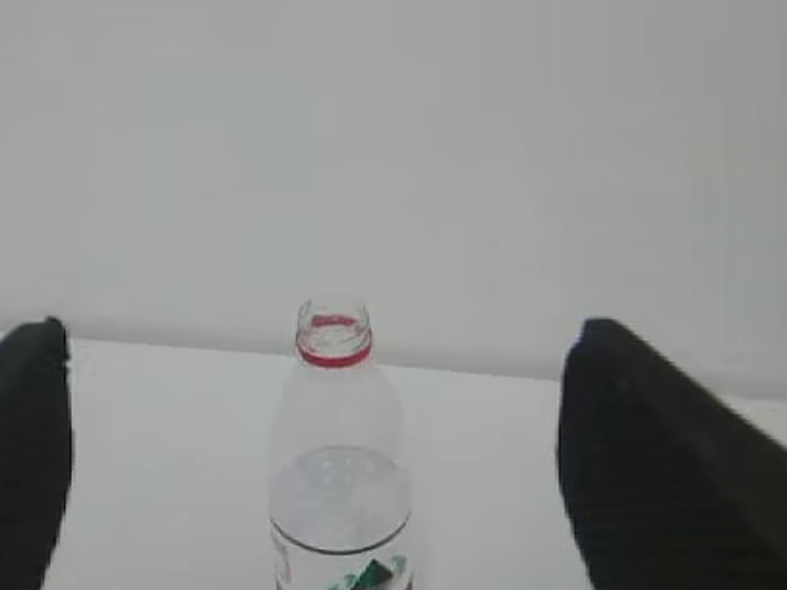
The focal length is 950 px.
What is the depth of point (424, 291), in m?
0.690
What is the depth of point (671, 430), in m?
0.088
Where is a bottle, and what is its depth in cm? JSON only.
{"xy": [345, 521], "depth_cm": 39.7}
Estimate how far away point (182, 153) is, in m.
0.676
